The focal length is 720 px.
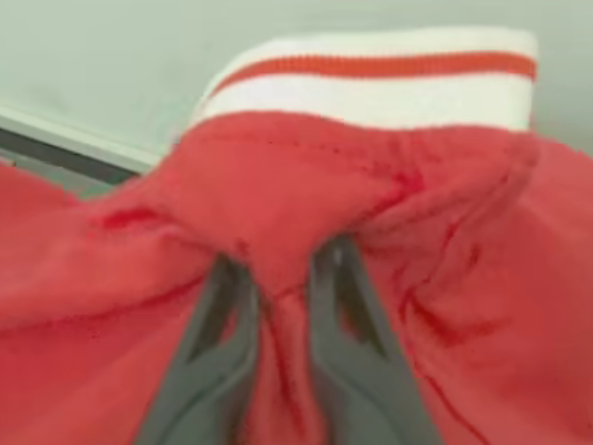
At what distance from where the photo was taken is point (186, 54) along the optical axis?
0.627 metres

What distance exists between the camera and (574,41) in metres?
0.484

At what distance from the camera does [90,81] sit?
70.0cm

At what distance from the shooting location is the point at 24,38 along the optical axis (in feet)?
2.281

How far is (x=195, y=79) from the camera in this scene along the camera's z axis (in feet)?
2.098
